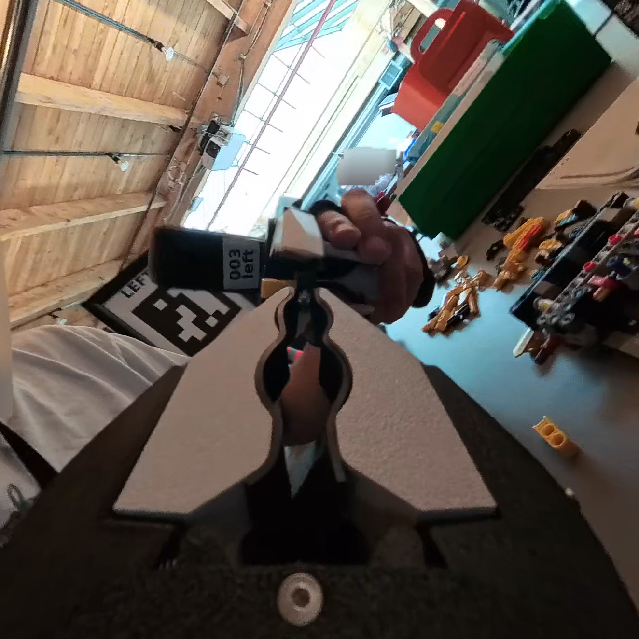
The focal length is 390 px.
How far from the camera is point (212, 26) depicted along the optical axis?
4526 mm

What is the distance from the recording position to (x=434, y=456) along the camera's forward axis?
72mm

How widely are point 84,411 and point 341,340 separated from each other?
356 mm

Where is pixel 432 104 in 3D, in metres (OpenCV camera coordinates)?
(0.377, -0.719, 1.347)

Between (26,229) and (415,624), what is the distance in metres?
4.462

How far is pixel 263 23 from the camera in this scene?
187.58 inches

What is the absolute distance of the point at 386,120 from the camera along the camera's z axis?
4884mm

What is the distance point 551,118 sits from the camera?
503 millimetres

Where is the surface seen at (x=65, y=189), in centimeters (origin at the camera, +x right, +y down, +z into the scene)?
(-268.8, -136.2, 407.3)

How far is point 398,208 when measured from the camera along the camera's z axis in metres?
0.813

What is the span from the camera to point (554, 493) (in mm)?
67

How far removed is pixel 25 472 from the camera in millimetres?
296

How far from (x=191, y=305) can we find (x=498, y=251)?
57.3cm

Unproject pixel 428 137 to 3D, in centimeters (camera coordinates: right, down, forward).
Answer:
(32.1, -53.8, 118.6)

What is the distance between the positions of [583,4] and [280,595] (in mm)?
1265

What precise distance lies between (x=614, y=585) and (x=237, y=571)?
5.3cm

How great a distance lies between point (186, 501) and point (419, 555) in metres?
0.038

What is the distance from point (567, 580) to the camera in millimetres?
55
